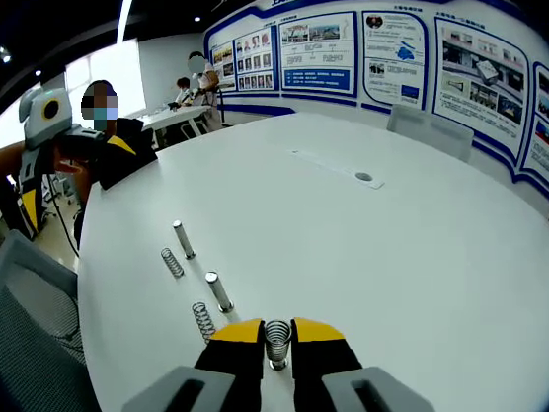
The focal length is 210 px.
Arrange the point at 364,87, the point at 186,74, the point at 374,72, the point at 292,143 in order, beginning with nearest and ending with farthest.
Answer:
1. the point at 292,143
2. the point at 374,72
3. the point at 364,87
4. the point at 186,74

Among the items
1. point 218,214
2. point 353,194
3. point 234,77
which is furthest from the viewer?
point 234,77

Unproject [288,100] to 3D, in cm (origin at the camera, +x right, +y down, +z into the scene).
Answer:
(19.5, -149.9, 267.8)

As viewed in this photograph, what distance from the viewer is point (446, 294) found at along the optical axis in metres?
0.180

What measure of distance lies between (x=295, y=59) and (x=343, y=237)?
2775 millimetres

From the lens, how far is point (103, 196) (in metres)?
0.470

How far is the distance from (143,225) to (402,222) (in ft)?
1.516

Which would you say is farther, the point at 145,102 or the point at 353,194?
the point at 145,102

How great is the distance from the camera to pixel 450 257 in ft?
0.747

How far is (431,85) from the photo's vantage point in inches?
48.58

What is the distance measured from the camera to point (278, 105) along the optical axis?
286.2cm

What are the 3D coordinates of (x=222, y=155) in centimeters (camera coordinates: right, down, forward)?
(-15.2, -15.0, 59.0)

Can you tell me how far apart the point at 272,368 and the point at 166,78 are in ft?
16.206

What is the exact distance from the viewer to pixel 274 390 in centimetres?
12.7

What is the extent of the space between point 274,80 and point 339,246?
3081 millimetres

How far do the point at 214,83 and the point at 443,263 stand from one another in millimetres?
2814

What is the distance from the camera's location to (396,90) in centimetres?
154.6

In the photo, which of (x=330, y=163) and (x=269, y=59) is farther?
(x=269, y=59)

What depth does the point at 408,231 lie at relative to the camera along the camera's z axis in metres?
0.284

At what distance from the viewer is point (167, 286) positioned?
0.226 meters

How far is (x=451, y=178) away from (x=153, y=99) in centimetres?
482.1

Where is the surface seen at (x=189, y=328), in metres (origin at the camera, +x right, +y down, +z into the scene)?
(-0.092, 0.128, 0.180)

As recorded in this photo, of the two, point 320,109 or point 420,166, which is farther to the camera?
point 320,109
